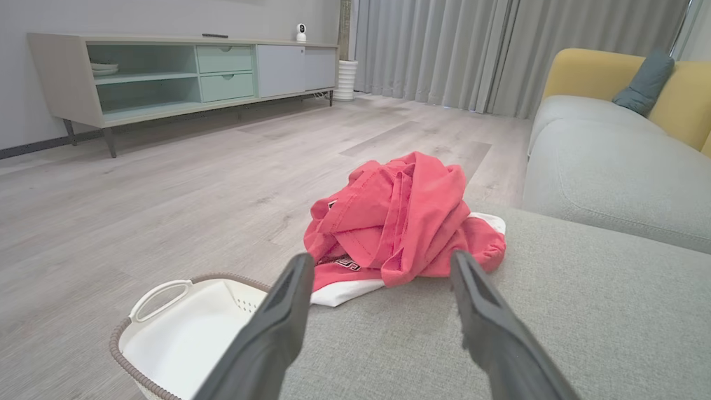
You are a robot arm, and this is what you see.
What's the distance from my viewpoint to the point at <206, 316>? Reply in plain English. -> 0.64 metres.
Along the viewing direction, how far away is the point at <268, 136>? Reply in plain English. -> Maybe 2.14 metres.
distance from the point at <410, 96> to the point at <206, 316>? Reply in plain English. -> The distance is about 3.74 metres.
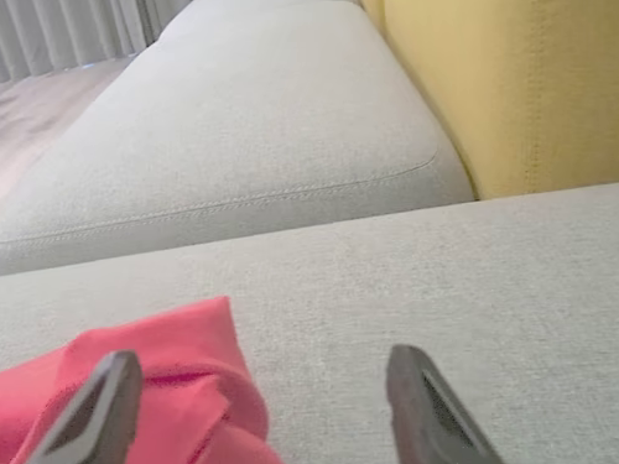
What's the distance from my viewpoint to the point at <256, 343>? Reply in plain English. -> 0.31 metres.
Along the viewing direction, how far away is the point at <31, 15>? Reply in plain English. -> Maybe 3.64 metres.
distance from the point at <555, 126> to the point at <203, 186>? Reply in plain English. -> The distance is about 0.34 metres.
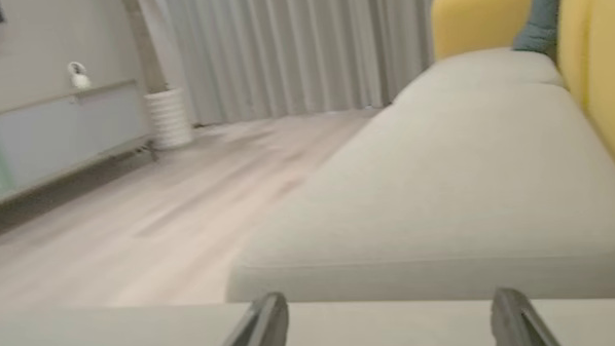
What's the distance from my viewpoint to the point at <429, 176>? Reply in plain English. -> 0.76 metres.
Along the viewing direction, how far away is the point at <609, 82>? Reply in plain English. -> Maybe 0.99 metres.
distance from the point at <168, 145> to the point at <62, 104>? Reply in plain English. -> The distance is about 0.94 metres.
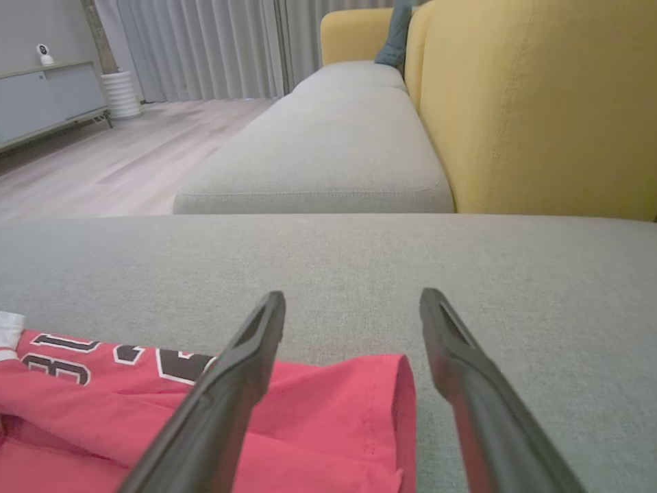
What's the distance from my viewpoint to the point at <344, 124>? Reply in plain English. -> 0.92 metres.
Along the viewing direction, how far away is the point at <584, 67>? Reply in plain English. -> Maybe 0.42 metres.
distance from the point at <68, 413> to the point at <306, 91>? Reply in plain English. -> The distance is about 1.48 metres.
